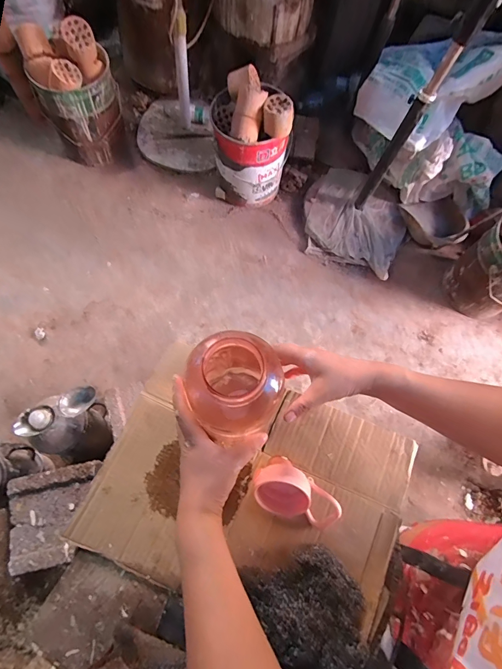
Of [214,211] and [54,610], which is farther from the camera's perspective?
[214,211]

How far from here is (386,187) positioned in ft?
5.349

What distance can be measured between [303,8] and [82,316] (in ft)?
4.840

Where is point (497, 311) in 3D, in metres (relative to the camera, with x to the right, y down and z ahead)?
(0.986, -0.085, 1.417)

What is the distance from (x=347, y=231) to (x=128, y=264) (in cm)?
92.2

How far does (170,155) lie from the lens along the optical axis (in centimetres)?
168.0

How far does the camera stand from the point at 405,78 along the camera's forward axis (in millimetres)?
1363

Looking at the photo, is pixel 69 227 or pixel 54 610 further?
pixel 69 227

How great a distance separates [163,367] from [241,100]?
1.145 m

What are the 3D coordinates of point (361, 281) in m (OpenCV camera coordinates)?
(0.462, -0.217, 1.482)

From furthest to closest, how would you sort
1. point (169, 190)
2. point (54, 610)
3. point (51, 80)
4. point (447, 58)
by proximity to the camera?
point (169, 190), point (51, 80), point (447, 58), point (54, 610)

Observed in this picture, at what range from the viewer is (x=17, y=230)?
1.516m

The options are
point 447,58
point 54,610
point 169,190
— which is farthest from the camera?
point 169,190

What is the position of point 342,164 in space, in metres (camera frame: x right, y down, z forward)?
(0.440, -0.810, 1.745)

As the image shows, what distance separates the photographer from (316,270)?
1.476 meters

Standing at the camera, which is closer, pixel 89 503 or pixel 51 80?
pixel 89 503

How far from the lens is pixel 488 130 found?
1529 millimetres

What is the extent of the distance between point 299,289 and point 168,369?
3.289 ft

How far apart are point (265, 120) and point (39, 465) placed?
137.1 cm

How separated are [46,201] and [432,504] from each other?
1.977 meters

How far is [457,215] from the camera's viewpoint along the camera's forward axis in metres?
1.595

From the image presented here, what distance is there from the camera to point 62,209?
61.01 inches

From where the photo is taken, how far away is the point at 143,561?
0.415m
